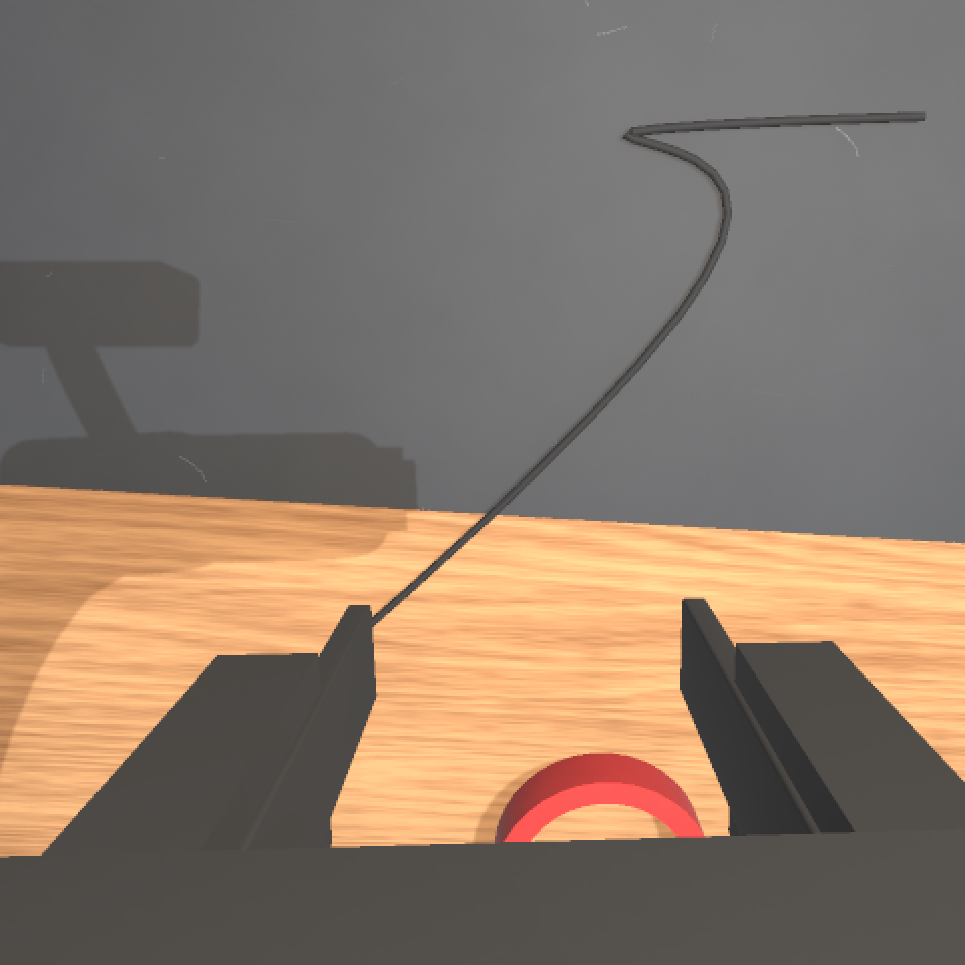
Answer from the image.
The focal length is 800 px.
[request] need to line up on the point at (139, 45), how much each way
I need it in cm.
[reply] Left 14.2 centimetres, up 16.0 centimetres
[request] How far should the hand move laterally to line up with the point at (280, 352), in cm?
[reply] Left 9.8 centimetres
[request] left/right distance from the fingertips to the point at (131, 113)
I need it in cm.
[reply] Left 14.7 centimetres
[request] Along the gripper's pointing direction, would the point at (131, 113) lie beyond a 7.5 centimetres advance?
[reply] Yes
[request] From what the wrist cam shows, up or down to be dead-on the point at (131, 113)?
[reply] Up
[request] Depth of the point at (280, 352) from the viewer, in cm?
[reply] ~32.2 centimetres
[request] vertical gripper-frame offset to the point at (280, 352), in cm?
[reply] Up 4.8 centimetres
